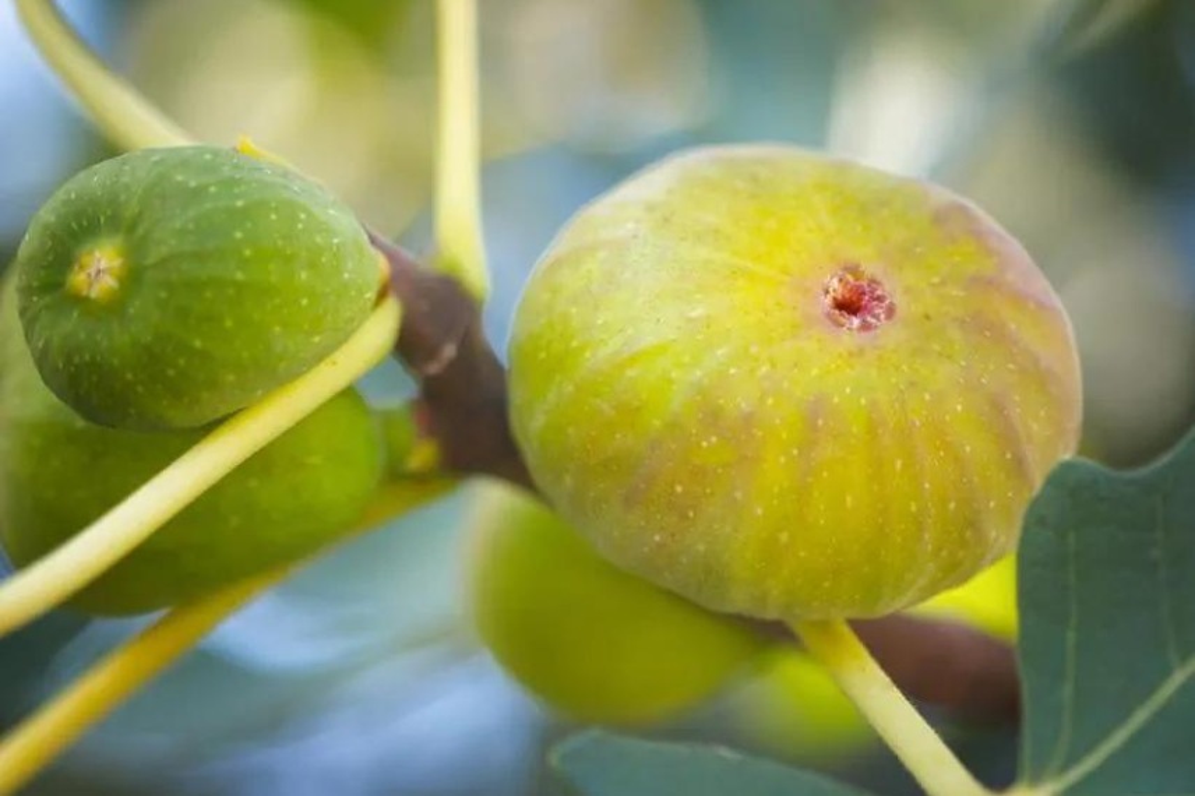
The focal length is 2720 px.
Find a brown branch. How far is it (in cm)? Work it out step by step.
Position in the image: (494, 453)
Opposite edges: (377, 246), (1014, 715)
Span in pixels = sqrt((1014 - 377)**2 + (715 - 246)**2) = 791 px
True span ~ 7.3 cm
Depth = focal length * true span / span in pixels = 2720 * 7.3 / 791 = 25.1 cm
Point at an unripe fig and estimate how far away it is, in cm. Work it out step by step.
Position in the image: (790, 384)
Opposite edges: (510, 347), (1075, 422)
Span in pixels = sqrt((1075 - 510)**2 + (422 - 347)**2) = 570 px
True span ~ 4.7 cm
Depth = focal length * true span / span in pixels = 2720 * 4.7 / 570 = 22.4 cm
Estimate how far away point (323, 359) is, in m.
0.22
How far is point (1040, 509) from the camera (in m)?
0.23
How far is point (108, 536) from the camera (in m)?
0.21
